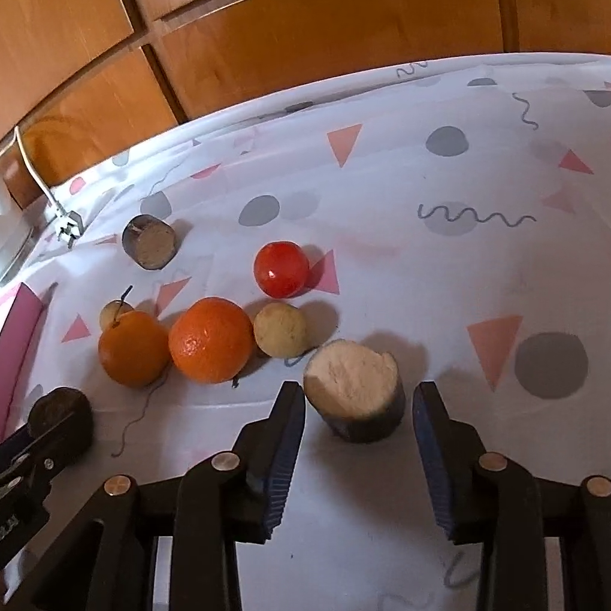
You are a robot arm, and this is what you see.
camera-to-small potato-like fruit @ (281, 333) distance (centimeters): 15
